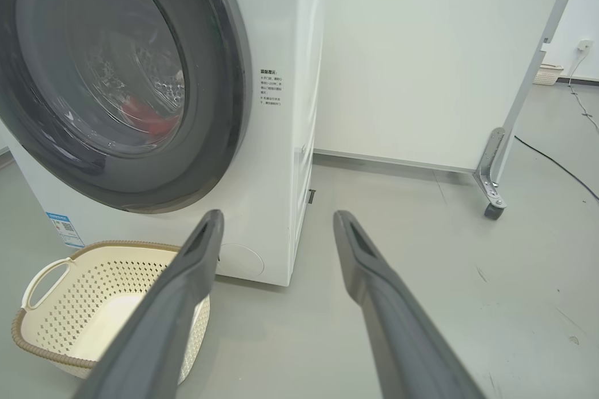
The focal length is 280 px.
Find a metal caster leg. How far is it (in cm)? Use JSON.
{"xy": [484, 178], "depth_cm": 88.9}
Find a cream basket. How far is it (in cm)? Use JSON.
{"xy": [64, 329], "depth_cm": 48.8}
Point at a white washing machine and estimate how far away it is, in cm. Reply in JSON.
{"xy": [148, 82], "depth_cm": 47.2}
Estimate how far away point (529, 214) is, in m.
0.83
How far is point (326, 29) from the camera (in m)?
0.78
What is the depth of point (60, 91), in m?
0.47
